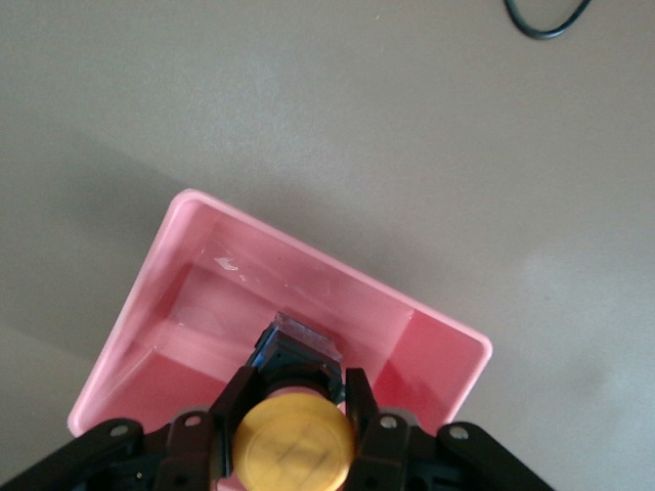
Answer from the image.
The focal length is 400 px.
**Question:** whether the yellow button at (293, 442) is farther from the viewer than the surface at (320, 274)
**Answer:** no

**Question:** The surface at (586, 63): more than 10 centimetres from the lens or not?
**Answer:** yes

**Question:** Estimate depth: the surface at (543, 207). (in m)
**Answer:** 0.237 metres from the camera.

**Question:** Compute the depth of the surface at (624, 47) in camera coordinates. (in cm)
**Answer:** Close to 22.7 centimetres.

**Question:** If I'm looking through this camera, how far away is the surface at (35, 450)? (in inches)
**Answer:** Close to 8.8 inches.

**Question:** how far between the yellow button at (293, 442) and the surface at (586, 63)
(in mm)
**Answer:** 253 millimetres or so.

